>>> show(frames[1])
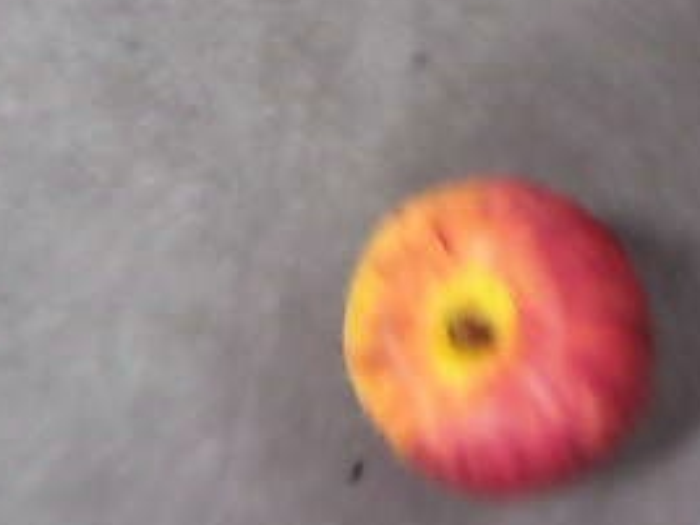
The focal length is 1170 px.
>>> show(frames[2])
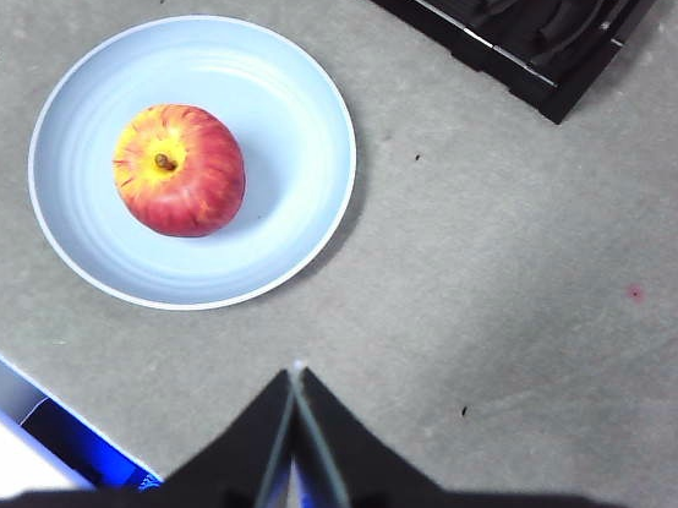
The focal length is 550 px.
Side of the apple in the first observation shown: right.
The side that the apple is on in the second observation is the left.
